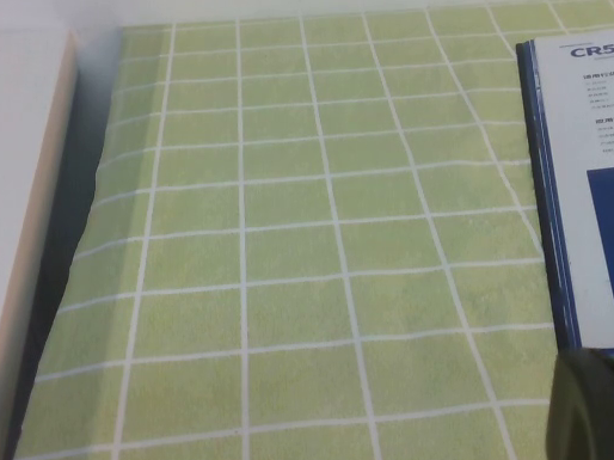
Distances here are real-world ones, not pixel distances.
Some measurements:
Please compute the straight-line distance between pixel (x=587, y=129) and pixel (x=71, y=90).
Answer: Roughly 372 mm in a straight line.
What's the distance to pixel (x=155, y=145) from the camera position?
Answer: 463 mm from the camera.
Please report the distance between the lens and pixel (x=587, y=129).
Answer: 442 mm or so.
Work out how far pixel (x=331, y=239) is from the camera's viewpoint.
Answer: That's 386 mm.
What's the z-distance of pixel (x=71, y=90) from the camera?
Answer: Its depth is about 555 mm.
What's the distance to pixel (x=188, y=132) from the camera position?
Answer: It's roughly 473 mm from the lens.
